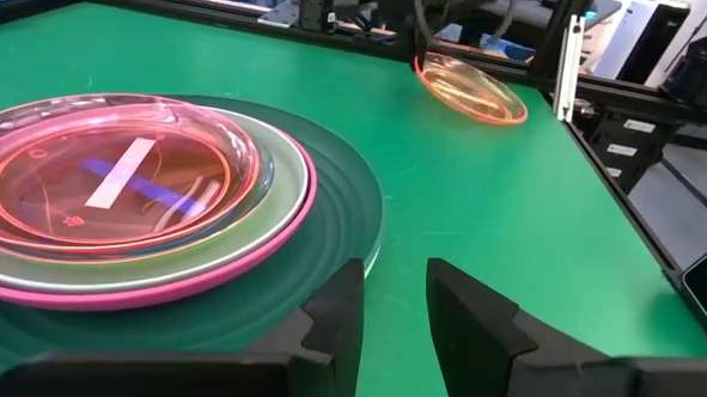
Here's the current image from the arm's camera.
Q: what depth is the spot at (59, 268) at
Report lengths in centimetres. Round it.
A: Roughly 16cm from the viewpoint.
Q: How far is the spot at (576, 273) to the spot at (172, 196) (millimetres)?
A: approx 273mm
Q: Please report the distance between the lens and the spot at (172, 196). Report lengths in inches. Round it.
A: It's 8in away.
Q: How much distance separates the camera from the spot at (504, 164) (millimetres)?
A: It's roughly 389mm from the lens.
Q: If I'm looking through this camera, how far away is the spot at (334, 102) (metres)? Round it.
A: I'd say 0.44m.
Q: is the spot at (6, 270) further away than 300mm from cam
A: No.
